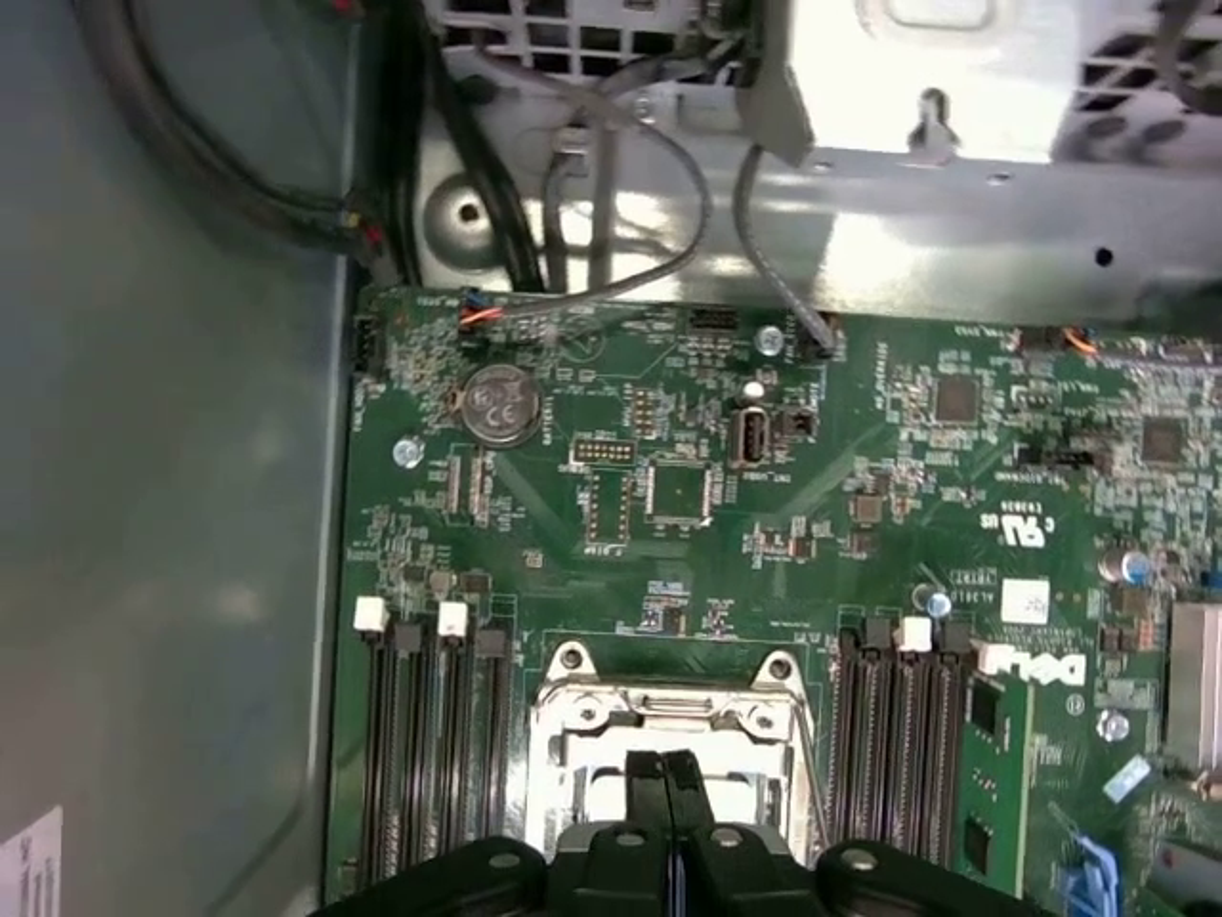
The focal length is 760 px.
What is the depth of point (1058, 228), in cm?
21.8
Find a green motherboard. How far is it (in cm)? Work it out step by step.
Position in the image: (957, 514)
Opposite edges: (339, 594), (1174, 609)
Span in the image = √((1174 − 339)² + (609 − 594)²) = 835 px
Real span ≈ 22.6 cm
Depth = focal length × real span ÷ span in the image = 760 × 22.6 ÷ 835 = 20.6 cm
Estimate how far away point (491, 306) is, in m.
0.18
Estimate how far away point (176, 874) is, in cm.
13.2
